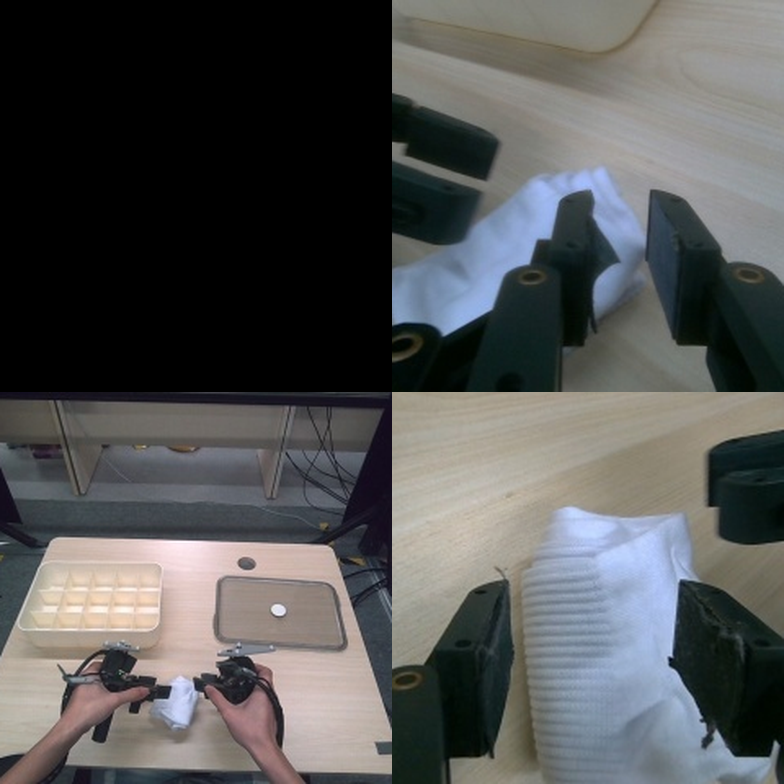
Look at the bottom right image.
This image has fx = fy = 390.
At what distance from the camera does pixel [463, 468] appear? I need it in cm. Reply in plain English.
Pixel [463, 468] is at a depth of 16 centimeters.
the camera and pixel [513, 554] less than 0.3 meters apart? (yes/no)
yes
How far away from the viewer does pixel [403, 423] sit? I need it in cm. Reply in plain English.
Pixel [403, 423] sits 15 centimeters from the camera.
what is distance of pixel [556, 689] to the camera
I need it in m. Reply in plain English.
The camera sees pixel [556, 689] at a depth of 0.10 meters.
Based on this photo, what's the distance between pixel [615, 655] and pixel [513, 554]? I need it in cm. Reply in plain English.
In the real scene, pixel [615, 655] and pixel [513, 554] are separated by 7 centimeters, point to point.
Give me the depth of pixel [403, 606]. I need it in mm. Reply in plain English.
The distance between the lens and pixel [403, 606] is 128 millimeters.
